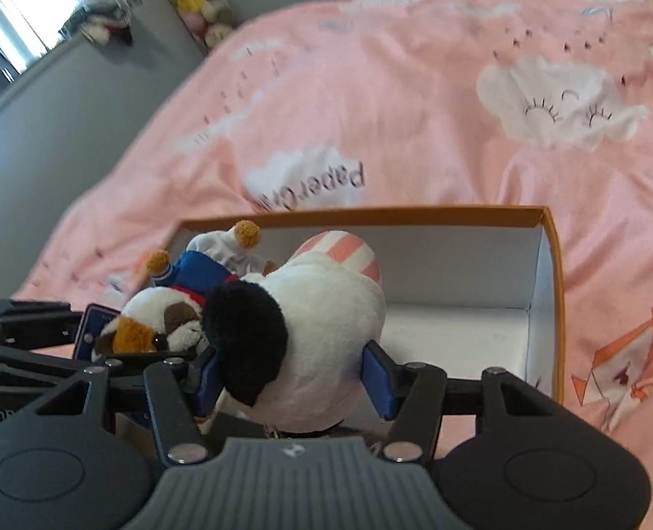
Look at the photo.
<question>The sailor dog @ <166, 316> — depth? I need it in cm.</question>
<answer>14</answer>
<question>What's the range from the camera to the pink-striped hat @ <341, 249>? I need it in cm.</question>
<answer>16</answer>
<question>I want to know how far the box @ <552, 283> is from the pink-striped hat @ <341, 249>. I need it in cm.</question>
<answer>12</answer>
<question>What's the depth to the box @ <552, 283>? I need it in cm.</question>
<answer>18</answer>
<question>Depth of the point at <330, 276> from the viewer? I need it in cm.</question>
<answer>14</answer>
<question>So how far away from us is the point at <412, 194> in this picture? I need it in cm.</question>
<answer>33</answer>
